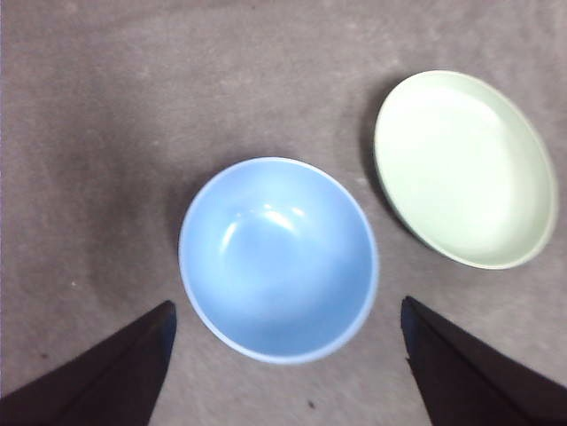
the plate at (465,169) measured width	204 mm
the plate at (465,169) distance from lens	407 mm
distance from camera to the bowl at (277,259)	315 mm
